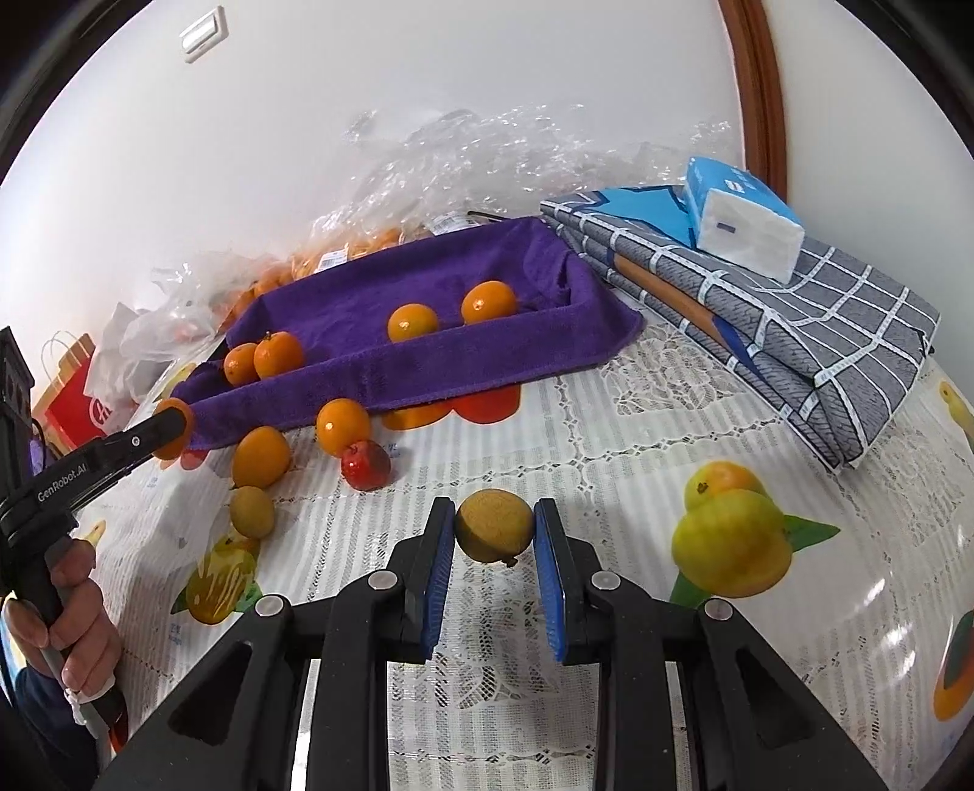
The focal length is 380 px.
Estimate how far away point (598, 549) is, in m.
0.132
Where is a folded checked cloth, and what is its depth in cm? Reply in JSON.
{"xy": [791, 329], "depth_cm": 13.5}
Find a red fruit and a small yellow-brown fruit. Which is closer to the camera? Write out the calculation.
Red fruit: pixel (364, 466), depth ≈ 16.9 cm
Small yellow-brown fruit: pixel (494, 527), depth ≈ 10.7 cm
Comparison: 10.7 < 16.9
Answer: small yellow-brown fruit
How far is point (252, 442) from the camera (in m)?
0.182
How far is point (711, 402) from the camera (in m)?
0.172
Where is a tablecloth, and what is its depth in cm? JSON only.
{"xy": [609, 426], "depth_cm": 17.6}
